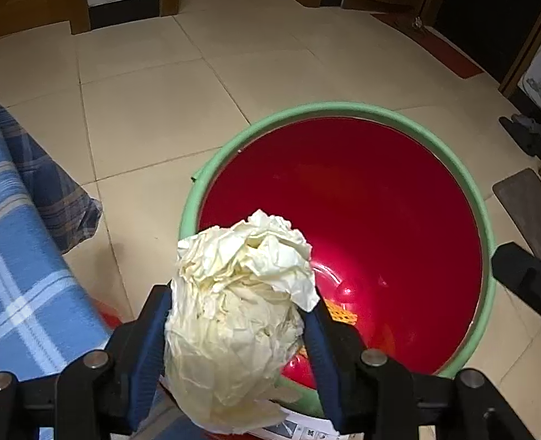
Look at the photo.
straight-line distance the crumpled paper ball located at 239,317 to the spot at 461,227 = 243 mm
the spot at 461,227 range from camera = 262 mm
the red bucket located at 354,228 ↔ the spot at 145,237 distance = 544 mm
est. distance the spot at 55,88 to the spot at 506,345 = 1740 mm
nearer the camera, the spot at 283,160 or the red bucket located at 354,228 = the spot at 283,160
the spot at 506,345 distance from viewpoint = 775 mm
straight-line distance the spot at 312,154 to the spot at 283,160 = 29 mm
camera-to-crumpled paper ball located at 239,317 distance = 95 mm
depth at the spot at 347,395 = 69 mm
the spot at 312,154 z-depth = 318 mm
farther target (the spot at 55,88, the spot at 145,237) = the spot at 55,88
